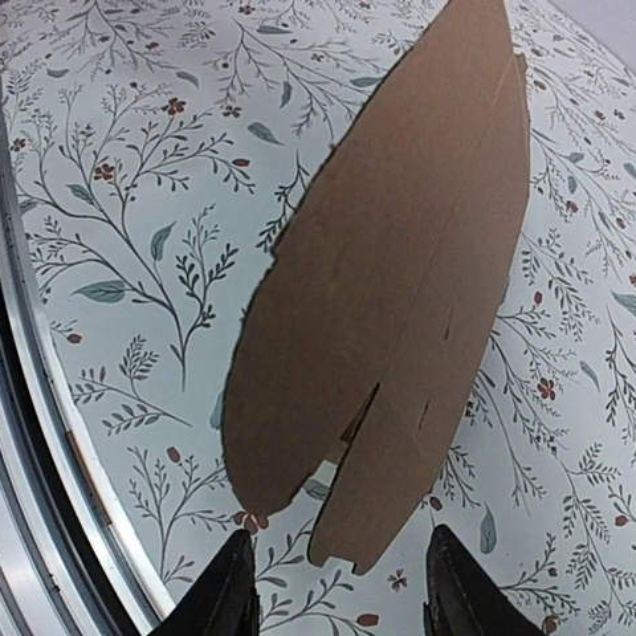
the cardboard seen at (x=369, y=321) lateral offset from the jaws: 0.7 centimeters to the right
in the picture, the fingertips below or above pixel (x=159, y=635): above
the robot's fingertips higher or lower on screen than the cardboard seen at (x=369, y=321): lower
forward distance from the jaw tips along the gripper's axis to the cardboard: 2.7 centimeters
